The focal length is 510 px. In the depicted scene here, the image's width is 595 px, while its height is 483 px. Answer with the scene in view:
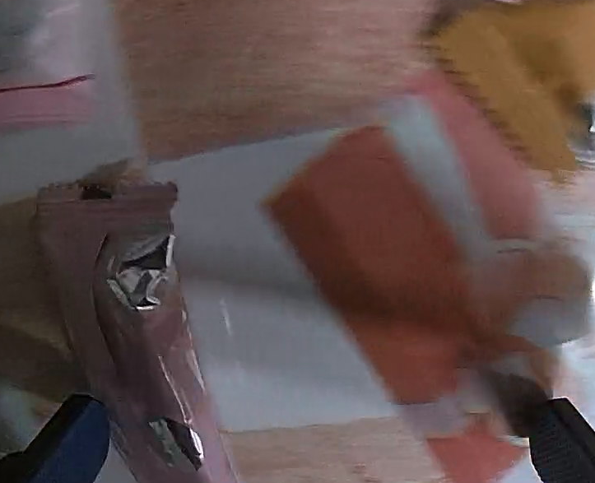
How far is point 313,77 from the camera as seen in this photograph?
103 mm

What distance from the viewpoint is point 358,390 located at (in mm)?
130

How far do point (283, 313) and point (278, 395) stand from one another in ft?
0.084

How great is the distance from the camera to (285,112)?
107 mm

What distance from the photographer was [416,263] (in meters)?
0.117

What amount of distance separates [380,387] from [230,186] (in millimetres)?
65

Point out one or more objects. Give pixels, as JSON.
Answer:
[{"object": "mauve wrapped bar", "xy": [146, 350]}]

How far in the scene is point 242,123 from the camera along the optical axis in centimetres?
10.9

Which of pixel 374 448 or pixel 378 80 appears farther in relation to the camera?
pixel 374 448

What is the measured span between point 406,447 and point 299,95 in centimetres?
9.9

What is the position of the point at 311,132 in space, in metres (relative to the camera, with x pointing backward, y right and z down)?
(-0.108, 0.003, -0.024)

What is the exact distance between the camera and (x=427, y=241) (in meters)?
0.114

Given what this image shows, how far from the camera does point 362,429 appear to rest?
5.28 inches

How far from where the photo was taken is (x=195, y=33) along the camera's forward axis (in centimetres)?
10.3

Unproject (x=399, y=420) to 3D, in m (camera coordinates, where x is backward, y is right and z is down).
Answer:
(-0.132, 0.028, 0.049)

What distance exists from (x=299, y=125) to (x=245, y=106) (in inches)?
0.49
